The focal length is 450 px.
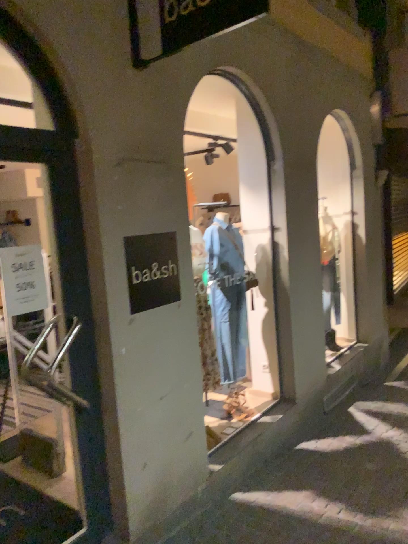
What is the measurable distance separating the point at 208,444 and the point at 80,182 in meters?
2.09

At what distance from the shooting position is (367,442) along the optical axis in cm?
361

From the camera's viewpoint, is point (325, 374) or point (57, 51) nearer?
point (57, 51)

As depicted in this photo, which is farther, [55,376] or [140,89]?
[140,89]

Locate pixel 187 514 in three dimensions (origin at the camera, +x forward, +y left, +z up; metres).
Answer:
(2.66, 0.09, -1.46)

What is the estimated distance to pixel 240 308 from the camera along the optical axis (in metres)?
3.56

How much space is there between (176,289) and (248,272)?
1.26 meters

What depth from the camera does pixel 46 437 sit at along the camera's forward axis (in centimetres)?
361

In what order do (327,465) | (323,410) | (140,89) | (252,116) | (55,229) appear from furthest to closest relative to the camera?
(323,410), (252,116), (327,465), (140,89), (55,229)

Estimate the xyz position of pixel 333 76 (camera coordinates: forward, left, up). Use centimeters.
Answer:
(457, -132, 192)

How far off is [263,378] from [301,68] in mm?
2711

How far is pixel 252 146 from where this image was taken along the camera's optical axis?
12.2ft

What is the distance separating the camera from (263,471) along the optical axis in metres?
3.18

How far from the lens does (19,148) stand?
196 centimetres

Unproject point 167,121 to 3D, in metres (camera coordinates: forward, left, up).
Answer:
(2.55, 0.20, 0.82)

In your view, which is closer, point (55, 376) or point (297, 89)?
point (55, 376)

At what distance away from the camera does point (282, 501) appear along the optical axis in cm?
281

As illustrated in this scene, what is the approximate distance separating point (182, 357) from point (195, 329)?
0.92ft

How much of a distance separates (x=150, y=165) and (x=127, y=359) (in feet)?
3.38

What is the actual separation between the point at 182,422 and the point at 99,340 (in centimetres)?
81

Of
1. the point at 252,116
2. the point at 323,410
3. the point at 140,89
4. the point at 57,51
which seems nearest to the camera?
the point at 57,51

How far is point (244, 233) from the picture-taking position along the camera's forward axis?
3.88 meters

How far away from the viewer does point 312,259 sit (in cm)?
403
